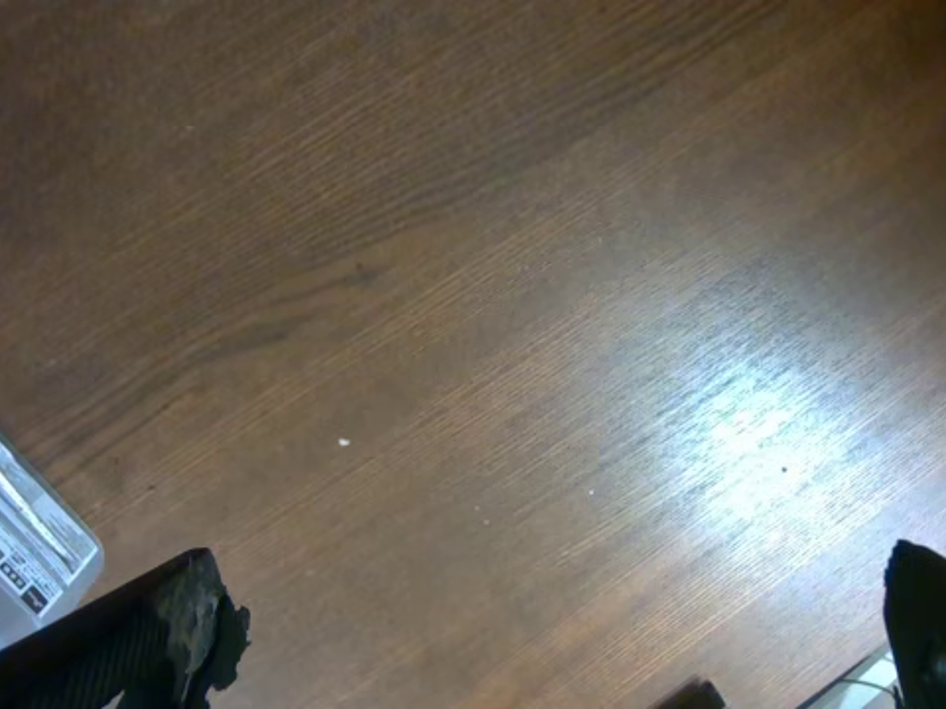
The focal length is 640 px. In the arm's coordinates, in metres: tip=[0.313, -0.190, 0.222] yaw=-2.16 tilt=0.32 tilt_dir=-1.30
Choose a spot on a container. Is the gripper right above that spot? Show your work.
Container: pixel (4, 552)
Where the gripper would land: (435, 336)
Error right in the image ≈ -0.169 m
Error up in the image ≈ -0.070 m
Image right, in the arm's axes = (cos(yaw), sin(yaw)) = (cos(-2.16), sin(-2.16)) = (-0.556, -0.831)
Image up, in the arm's axes = (-sin(yaw), cos(yaw)) = (0.831, -0.556)
Move = error right × image right + error up × image up = -0.169 × (-0.556, -0.831) + (-0.070) × (0.831, -0.556) = (0.036, 0.179) m
Target = tip + move = (0.313, -0.190) + (0.036, 0.179) = (0.349, -0.011) m
Distance to move = √(0.036² + 0.179²) = 0.183 m
Lined up (within 0.02 m)? 0.183 ≥ 0.02, so no
